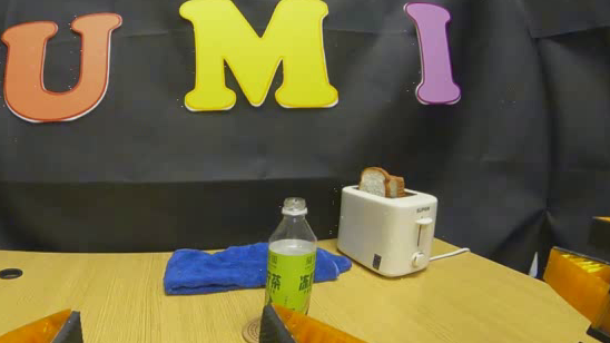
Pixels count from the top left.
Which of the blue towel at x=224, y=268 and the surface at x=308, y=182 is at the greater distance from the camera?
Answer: The surface at x=308, y=182
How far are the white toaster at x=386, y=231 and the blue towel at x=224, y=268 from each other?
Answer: 29.6 cm
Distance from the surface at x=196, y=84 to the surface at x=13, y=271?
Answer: 59.1 cm
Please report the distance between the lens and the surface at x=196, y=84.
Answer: 71.6 cm
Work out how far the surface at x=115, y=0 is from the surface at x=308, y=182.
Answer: 66.4 cm
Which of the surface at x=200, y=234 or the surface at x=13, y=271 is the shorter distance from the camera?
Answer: The surface at x=13, y=271
